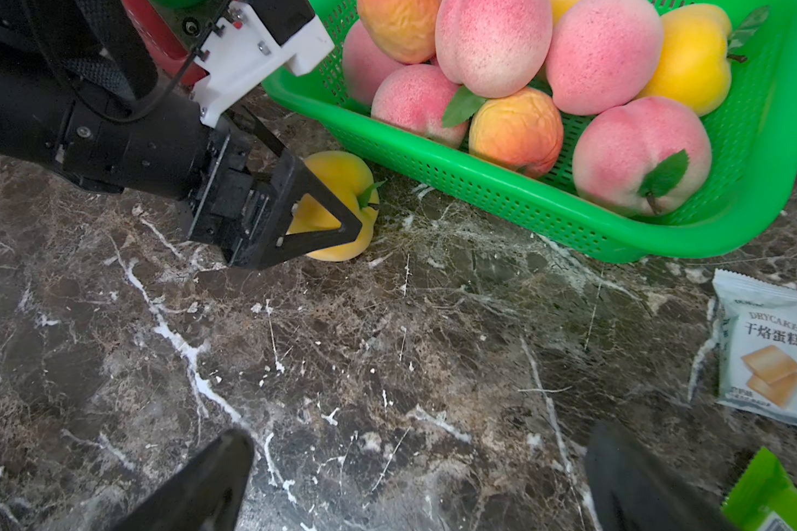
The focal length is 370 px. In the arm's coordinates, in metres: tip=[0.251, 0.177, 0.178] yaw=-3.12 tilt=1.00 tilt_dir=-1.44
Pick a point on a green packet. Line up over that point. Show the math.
Green packet: at (767, 507)
Spot straight below the gripper: (466, 458)
Gap right in the image ≈ 0.157 m
Gap up in the image ≈ -0.021 m
Image right, in the arm's axes = (cos(yaw), sin(yaw)) = (cos(-3.12), sin(-3.12)) = (-1.000, -0.022)
Image up, in the arm's axes = (-sin(yaw), cos(yaw)) = (0.022, -1.000)
Move = gap right · image right + gap up · image up = 0.157 · (-1.000, -0.022) + (-0.021) · (0.022, -1.000) = (-0.157, 0.018) m
New position = tip + move = (0.251, 0.177) + (-0.157, 0.018) = (0.094, 0.195) m
Distance to move = √((-0.157)² + 0.018²) = 0.158 m
Lined up to begin with (within 0.02 m)? 0.158 ≥ 0.02, so no
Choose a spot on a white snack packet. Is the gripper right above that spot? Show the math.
White snack packet: at (767, 378)
Spot straight below the gripper: (466, 458)
Gap right in the image ≈ 0.181 m
Gap up in the image ≈ 0.038 m
Image right, in the arm's axes = (cos(yaw), sin(yaw)) = (cos(-3.12), sin(-3.12)) = (-1.000, -0.022)
Image up, in the arm's axes = (-sin(yaw), cos(yaw)) = (0.022, -1.000)
Move = gap right · image right + gap up · image up = 0.181 · (-1.000, -0.022) + 0.038 · (0.022, -1.000) = (-0.180, -0.042) m
New position = tip + move = (0.251, 0.177) + (-0.180, -0.042) = (0.071, 0.135) m
Distance to move = √((-0.180)² + (-0.042)²) = 0.185 m
Lined up (within 0.02 m)? 0.185 ≥ 0.02, so no
